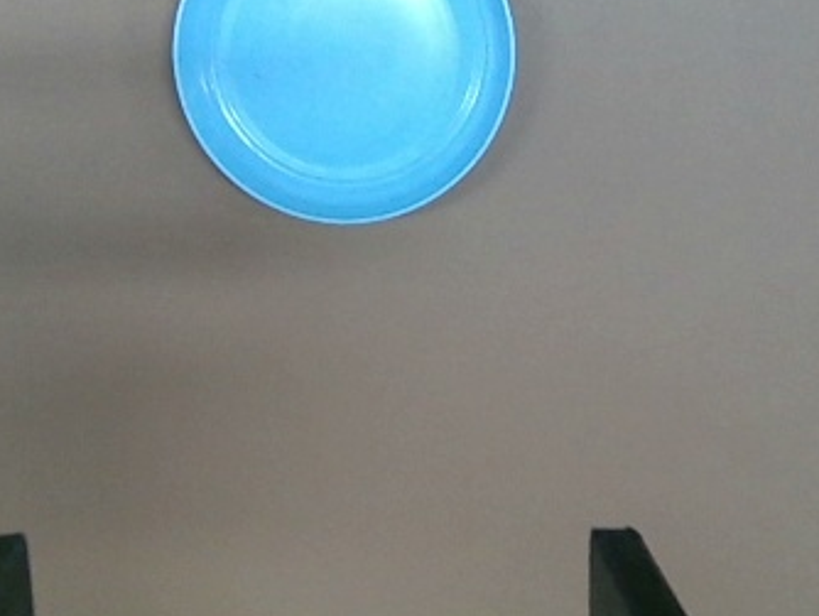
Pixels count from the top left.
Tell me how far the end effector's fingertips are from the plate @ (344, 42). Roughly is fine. approximately 423 mm
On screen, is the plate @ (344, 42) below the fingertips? no
